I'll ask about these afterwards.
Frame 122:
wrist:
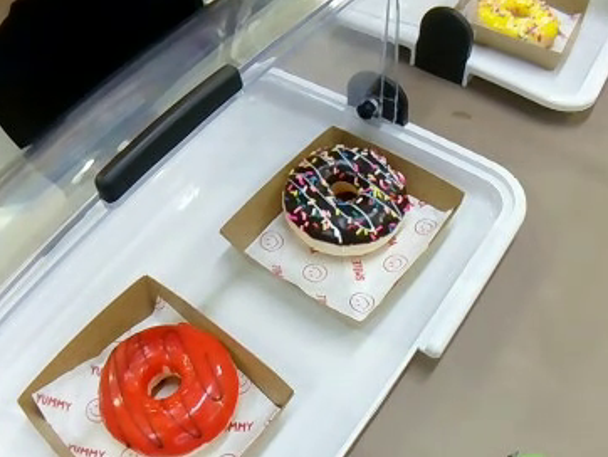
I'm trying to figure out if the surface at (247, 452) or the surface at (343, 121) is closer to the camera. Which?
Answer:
surface at (247, 452)
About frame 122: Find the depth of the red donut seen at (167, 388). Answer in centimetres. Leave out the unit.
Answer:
37.8
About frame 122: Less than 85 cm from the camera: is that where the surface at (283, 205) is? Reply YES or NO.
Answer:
YES
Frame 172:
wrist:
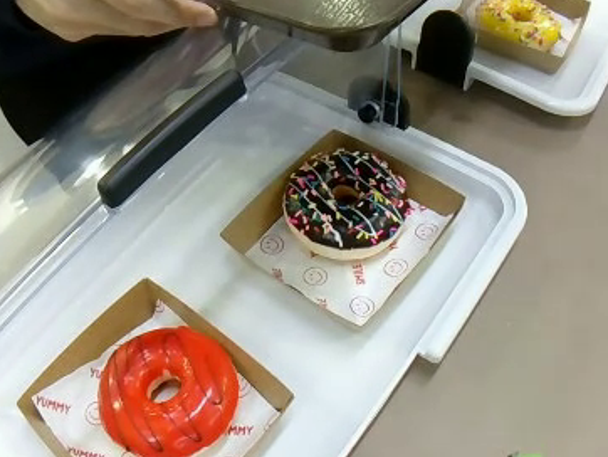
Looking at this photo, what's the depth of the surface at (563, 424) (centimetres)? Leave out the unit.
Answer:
38.2
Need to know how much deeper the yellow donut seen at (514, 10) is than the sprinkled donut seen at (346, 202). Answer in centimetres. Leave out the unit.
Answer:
16.5
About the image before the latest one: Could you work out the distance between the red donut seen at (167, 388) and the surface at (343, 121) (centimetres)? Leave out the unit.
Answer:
28.1
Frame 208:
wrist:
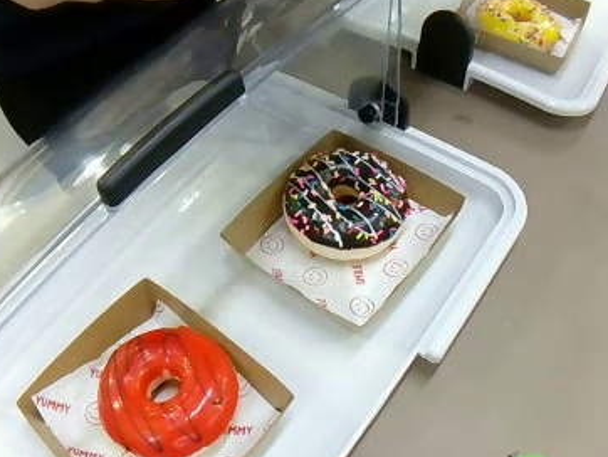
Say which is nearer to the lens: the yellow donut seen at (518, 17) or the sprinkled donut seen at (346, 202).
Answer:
sprinkled donut
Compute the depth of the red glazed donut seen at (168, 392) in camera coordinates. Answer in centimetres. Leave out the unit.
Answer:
37.7
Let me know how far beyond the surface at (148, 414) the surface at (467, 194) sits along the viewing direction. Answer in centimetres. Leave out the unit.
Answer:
13.4
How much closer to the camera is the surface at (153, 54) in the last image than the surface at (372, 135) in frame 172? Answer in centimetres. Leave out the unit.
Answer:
17.8
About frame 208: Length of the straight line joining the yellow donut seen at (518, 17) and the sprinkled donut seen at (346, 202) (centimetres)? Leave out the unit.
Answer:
33.6
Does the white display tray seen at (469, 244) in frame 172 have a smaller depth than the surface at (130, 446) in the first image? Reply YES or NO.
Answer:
NO
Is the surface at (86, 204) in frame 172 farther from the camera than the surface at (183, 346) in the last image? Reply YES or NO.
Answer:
NO
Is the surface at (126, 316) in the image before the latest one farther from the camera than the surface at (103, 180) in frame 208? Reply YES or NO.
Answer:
YES
